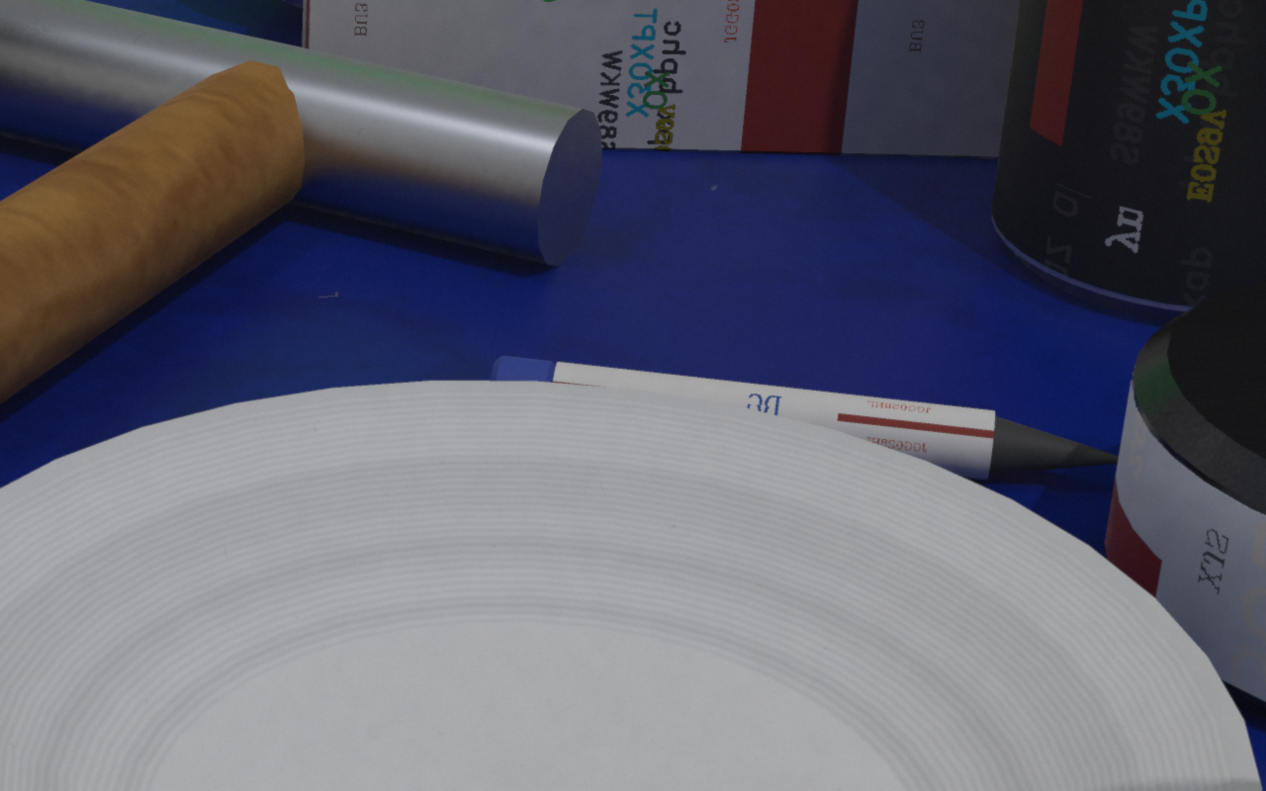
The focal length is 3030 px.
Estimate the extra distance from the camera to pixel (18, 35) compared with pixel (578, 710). Approx. 14.6 cm.
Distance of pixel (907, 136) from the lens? Approx. 56.1 cm.
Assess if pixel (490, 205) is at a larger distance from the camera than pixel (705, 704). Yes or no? Yes.
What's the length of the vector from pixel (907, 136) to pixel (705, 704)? Approx. 20.5 cm.
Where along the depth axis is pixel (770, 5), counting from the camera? Approx. 54.6 cm.
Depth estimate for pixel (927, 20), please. Approx. 55.1 cm.
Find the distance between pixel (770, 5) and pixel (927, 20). Approx. 2.9 cm.
